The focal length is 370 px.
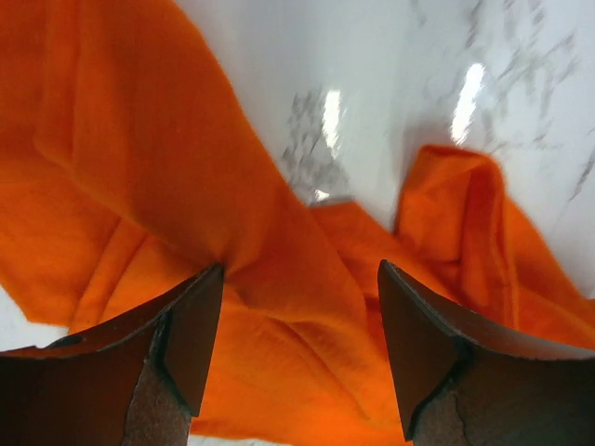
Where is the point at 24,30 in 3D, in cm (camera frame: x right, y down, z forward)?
(-8.7, -6.1, 11.3)

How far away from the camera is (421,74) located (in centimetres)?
14.6

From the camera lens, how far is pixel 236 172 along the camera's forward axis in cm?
13.7

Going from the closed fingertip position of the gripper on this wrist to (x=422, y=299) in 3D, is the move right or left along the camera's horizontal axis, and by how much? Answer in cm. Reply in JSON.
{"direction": "right", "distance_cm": 3.4}

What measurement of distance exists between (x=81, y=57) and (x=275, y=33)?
64 millimetres

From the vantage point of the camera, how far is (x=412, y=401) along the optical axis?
0.101 meters

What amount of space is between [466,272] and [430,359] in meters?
0.115

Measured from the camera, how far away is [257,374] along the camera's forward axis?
0.204 m

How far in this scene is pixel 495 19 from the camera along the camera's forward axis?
139 millimetres

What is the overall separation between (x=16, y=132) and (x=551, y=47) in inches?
8.26

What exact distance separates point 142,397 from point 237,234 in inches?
3.07

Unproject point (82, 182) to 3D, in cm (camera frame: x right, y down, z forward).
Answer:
(-7.8, -1.5, 12.8)

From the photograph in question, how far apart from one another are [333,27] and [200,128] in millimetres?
60

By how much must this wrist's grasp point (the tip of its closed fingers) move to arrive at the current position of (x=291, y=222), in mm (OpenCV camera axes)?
(-3, -19, 5)

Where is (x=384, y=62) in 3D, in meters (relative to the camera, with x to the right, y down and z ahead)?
(0.032, -0.063, 0.140)

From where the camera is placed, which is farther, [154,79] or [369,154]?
[369,154]

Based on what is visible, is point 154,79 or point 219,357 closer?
point 154,79

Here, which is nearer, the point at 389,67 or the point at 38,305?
the point at 389,67

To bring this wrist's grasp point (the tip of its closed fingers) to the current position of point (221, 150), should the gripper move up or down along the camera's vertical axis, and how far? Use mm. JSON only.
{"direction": "up", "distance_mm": 45}

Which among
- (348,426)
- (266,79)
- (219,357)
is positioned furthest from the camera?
(348,426)

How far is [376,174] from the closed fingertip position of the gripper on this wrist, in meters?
0.058

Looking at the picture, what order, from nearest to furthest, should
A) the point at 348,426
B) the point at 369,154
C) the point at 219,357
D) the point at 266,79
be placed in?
the point at 266,79, the point at 369,154, the point at 219,357, the point at 348,426

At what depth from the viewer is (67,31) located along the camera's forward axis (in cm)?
11.4

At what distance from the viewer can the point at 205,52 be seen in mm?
120

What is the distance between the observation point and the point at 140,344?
0.239 feet

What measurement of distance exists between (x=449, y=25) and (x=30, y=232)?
0.613ft

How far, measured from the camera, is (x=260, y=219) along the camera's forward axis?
147 millimetres
